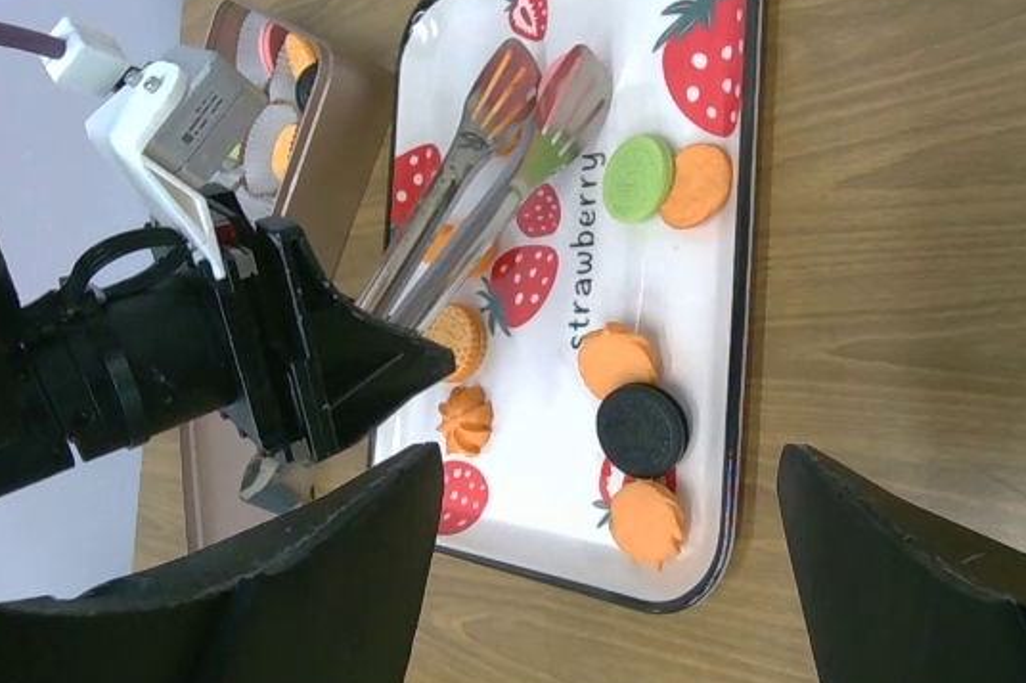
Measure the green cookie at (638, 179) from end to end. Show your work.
Physical size ≈ 4.3 cm
Endpoints: (638, 136), (638, 220)
Size in the image = 220 − 136 = 84 px
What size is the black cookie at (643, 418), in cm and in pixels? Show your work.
Physical size ≈ 4.5 cm
Endpoints: (643, 383), (643, 477)
Size in the image = 477 − 383 = 94 px
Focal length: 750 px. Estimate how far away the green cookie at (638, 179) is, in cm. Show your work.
Depth = focal length × physical size ÷ size in the image = 750 × 4.3 ÷ 84 = 38.4 cm
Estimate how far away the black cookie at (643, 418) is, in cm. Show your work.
Depth = focal length × physical size ÷ size in the image = 750 × 4.5 ÷ 94 = 35.9 cm
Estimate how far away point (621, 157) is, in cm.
38.4
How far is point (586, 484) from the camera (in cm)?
39.5
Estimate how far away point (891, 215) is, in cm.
31.3
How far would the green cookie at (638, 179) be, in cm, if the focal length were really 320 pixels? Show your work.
Depth = focal length × physical size ÷ size in the image = 320 × 4.3 ÷ 84 = 16.4 cm
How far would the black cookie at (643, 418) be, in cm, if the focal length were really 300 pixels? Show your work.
Depth = focal length × physical size ÷ size in the image = 300 × 4.5 ÷ 94 = 14.4 cm
